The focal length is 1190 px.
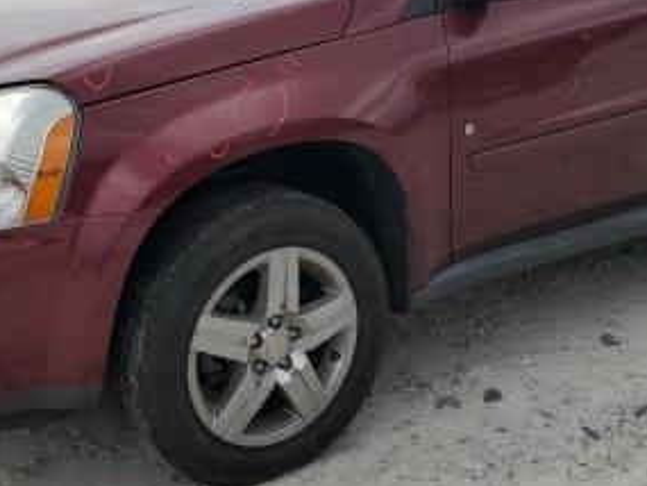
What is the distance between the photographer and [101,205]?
8.69 feet

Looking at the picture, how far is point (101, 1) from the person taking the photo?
320 centimetres

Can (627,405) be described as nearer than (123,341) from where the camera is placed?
No

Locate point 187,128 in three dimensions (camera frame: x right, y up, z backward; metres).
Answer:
(-0.31, 0.26, -2.73)

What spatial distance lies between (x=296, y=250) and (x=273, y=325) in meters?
0.19

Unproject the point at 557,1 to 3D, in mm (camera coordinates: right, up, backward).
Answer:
(668, 690, -3327)

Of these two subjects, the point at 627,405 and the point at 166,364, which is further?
the point at 627,405

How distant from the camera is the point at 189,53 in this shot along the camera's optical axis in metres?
2.77

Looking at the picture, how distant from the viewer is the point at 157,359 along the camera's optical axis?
277 centimetres

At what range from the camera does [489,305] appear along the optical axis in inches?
162

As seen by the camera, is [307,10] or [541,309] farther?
[541,309]

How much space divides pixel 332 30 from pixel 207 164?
501 mm

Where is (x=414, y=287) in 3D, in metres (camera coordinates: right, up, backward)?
(0.25, -0.12, -3.25)

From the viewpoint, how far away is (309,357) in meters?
3.07

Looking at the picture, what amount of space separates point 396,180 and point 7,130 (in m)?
1.00

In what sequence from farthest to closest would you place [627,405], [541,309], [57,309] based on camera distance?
[541,309], [627,405], [57,309]

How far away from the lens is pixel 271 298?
2.92m

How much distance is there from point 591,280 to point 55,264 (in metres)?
2.26

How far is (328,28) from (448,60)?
1.18ft

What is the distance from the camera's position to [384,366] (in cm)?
372

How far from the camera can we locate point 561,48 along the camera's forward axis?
3.32m

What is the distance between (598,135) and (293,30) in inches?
41.7

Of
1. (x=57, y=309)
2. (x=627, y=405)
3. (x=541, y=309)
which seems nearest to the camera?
(x=57, y=309)
